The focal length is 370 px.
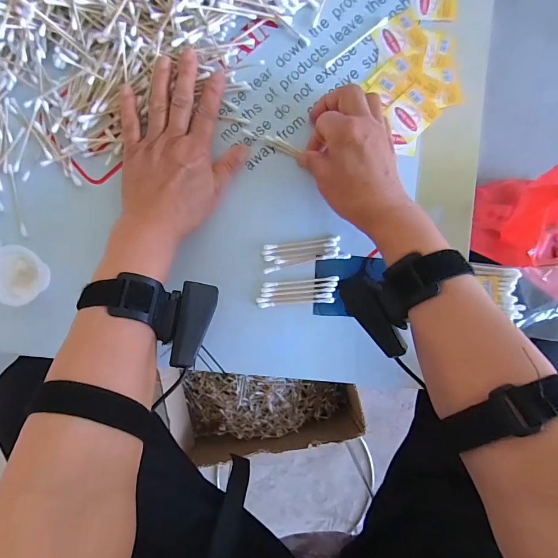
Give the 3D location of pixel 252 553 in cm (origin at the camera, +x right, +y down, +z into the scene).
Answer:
(-2.5, 25.9, 33.7)

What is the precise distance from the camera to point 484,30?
373 mm

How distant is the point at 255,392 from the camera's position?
0.715 metres

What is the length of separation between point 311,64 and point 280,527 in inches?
33.77

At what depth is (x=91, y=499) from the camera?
7.62 inches

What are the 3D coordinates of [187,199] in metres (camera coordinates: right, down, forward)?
(-0.081, -0.069, 0.321)

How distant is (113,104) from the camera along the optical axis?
0.345 meters

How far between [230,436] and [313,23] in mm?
696

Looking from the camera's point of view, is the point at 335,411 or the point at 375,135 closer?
the point at 375,135

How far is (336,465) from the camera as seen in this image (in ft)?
2.680

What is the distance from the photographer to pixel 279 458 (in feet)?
2.702

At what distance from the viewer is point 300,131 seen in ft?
1.201

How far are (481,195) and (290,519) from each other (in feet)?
2.742

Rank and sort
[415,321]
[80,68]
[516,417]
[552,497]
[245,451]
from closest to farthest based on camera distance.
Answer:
1. [552,497]
2. [516,417]
3. [415,321]
4. [80,68]
5. [245,451]

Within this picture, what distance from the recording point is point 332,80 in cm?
36.7

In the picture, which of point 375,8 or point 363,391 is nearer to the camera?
point 375,8

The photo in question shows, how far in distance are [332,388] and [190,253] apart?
1.690 ft

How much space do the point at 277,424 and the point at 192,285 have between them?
0.512 meters

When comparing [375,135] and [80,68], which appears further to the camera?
[80,68]

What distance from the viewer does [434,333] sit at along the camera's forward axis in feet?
0.847

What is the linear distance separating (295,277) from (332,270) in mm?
37

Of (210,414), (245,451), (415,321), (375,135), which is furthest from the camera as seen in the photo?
(210,414)

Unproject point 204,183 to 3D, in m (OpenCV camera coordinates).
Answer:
(-0.067, -0.086, 0.330)
